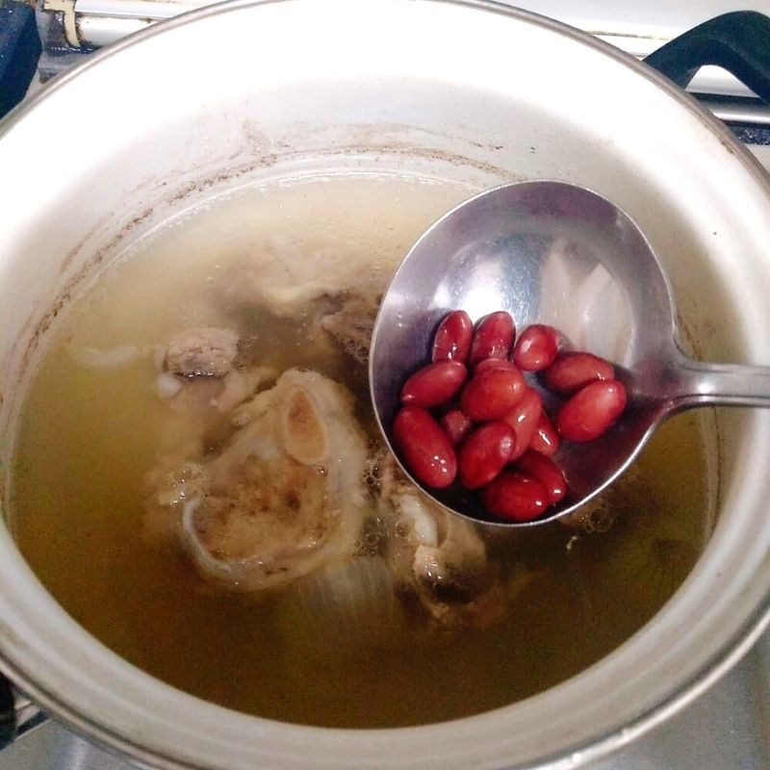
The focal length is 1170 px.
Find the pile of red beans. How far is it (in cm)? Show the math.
Position in the image: (502, 412)
Endpoints: (393, 437), (622, 385)
Apparent size = √((622 − 393)² + (437 − 385)²) = 235 px
Physical size ≈ 5.8 cm
Distance = focal length × physical size / apparent size = 1170 × 5.8 / 235 = 28.9 cm
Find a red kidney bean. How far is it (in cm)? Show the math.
Position in the image: (424, 447)
Endpoints: (401, 407), (448, 485)
Apparent size = √((448 − 401)² + (485 − 407)²) = 91 px
Physical size ≈ 2.2 cm
Distance = focal length × physical size / apparent size = 1170 × 2.2 / 91 = 28.3 cm
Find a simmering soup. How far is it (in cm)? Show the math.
Position in the image: (299, 482)
Endpoints: (54, 343), (607, 651)
Apparent size = √((607 − 54)² + (651 − 343)²) = 633 px
Physical size ≈ 16.7 cm
Distance = focal length × physical size / apparent size = 1170 × 16.7 / 633 = 30.9 cm
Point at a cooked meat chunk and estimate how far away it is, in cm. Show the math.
Position in the image: (275, 487)
Endpoints: (208, 576), (348, 393)
Apparent size = √((348 − 208)² + (576 − 393)²) = 230 px
Physical size ≈ 6.1 cm
Distance = focal length × physical size / apparent size = 1170 × 6.1 / 230 = 31.0 cm
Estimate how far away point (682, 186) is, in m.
0.30
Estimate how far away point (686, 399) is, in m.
0.28
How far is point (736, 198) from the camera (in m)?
0.29
